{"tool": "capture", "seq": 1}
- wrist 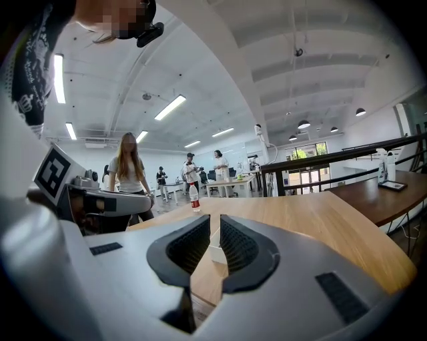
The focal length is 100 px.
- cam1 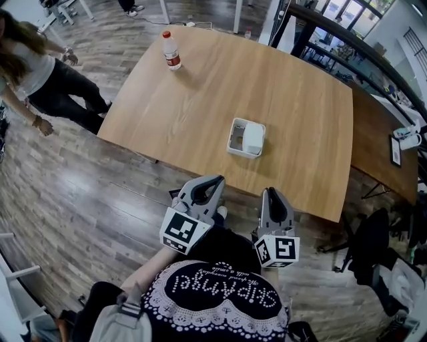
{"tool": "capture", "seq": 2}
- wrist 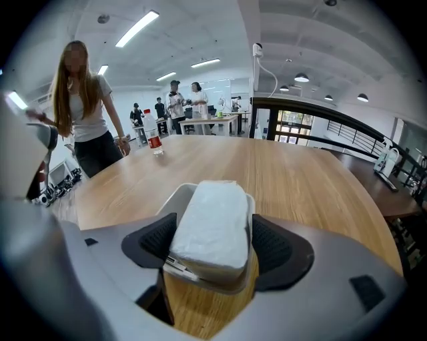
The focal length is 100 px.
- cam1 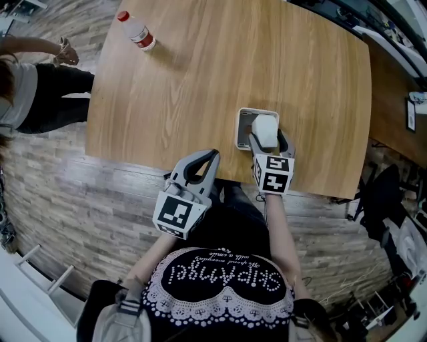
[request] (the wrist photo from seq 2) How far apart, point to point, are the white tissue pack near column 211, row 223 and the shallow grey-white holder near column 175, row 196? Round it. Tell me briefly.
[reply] It comes to 0.1 m.
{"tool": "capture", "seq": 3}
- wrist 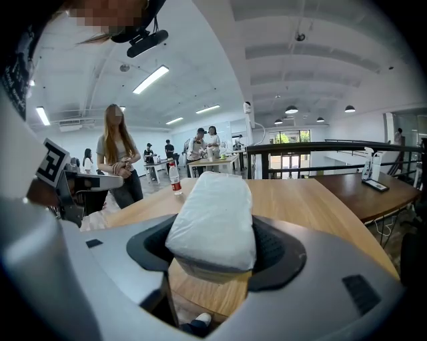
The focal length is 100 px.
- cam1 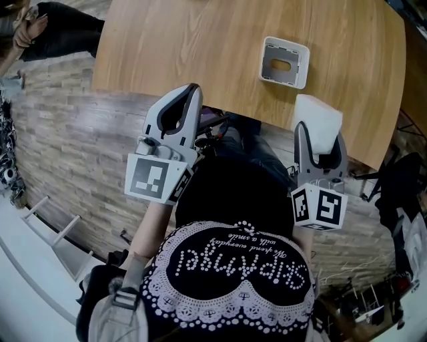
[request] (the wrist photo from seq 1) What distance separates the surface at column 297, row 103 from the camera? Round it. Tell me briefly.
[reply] It's roughly 3.2 m from the lens.
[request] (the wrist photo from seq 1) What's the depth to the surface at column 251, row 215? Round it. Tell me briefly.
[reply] It's roughly 0.5 m from the lens.
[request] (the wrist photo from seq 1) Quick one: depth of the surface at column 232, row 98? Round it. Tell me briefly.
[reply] The depth is 3.4 m.
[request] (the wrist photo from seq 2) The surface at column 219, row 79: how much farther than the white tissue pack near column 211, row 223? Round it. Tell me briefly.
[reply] 3.7 m more distance.
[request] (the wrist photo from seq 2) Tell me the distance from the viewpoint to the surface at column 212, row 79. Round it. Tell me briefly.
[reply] 3.8 m or so.
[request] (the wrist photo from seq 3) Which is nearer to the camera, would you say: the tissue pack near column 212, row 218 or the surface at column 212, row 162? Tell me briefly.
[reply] The tissue pack near column 212, row 218 is in front.
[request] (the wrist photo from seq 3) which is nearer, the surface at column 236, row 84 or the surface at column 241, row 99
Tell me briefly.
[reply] The surface at column 236, row 84, I think.
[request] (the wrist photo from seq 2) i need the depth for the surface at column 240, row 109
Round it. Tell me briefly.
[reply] Estimated at 4.2 m.
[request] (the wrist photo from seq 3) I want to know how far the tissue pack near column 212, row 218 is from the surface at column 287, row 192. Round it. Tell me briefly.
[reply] Just about 0.6 m.
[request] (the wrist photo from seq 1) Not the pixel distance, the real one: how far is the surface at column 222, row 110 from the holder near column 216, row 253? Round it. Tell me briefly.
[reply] approx 4.7 m
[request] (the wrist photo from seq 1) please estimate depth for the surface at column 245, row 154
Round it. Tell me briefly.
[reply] I'd estimate 5.1 m.
